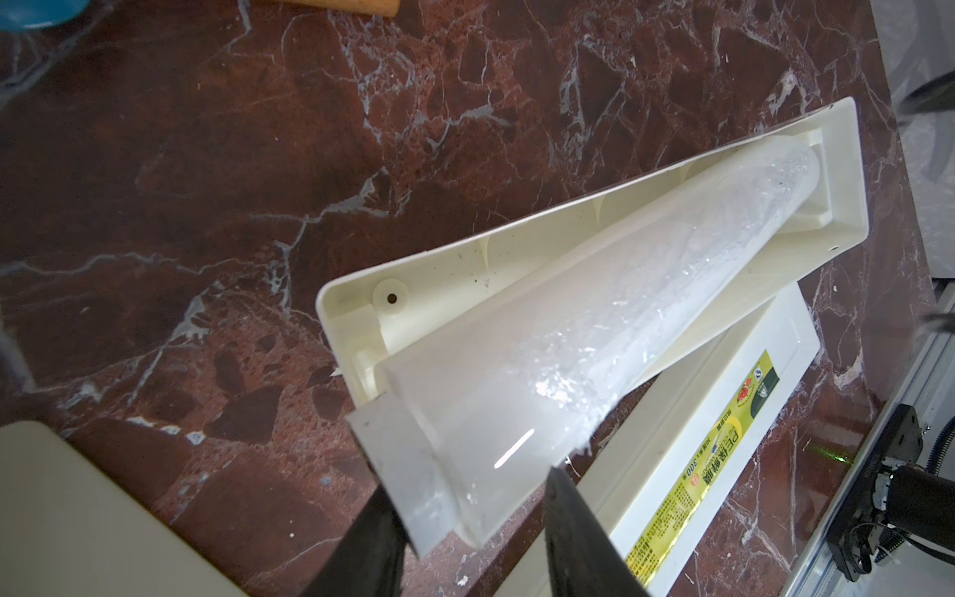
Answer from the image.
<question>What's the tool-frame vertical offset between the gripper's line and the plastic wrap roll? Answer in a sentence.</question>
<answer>In the gripper's own frame, the plastic wrap roll's up/down displacement from the approach line is 38 millimetres up.</answer>
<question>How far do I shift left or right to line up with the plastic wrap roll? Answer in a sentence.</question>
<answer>For the fingers to line up with the plastic wrap roll, the hand should shift 59 millimetres to the right.</answer>
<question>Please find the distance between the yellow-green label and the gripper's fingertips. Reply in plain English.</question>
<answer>Straight-line range from the fingertips to the yellow-green label: 209 millimetres.</answer>
